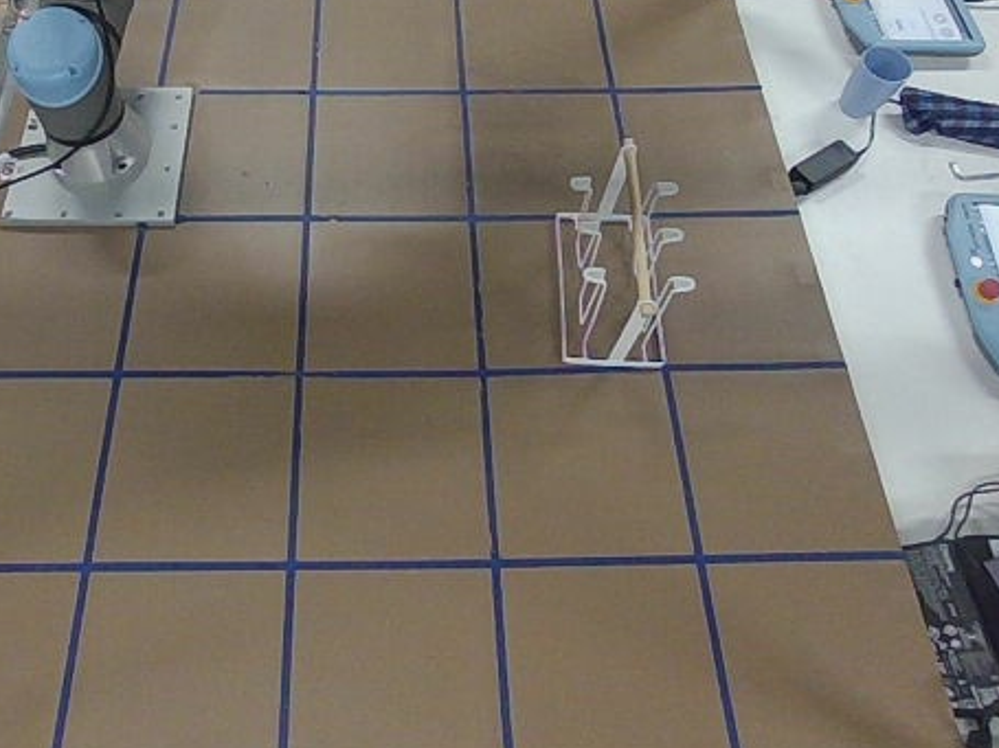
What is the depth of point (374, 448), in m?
1.01
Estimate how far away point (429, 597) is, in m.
0.93
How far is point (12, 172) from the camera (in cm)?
121.5
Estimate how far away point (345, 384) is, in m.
1.06
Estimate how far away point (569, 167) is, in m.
1.22
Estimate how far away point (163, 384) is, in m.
1.05
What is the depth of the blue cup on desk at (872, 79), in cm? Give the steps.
Physical size ≈ 12.2 cm
Edges: (848, 110), (897, 48)
Size in pixels = √((897 - 848)² + (110 - 48)²) = 79 px
Focal length ≈ 810 px
Depth = focal length · physical size / size in pixels = 810 · 12.2 / 79 = 125.1 cm
